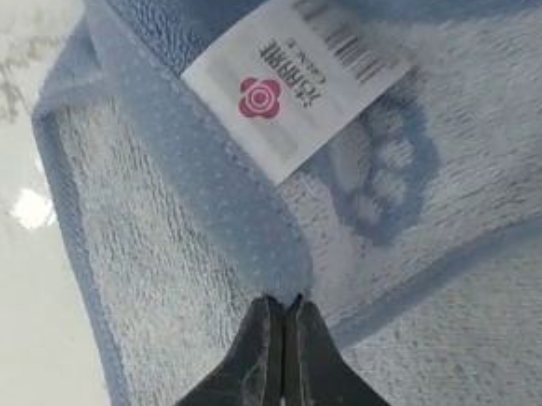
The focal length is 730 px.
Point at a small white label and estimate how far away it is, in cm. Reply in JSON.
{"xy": [295, 69], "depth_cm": 15.3}
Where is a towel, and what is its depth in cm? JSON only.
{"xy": [514, 241], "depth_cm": 17.7}
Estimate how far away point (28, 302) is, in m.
0.217
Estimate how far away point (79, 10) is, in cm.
19.7
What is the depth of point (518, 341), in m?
0.187
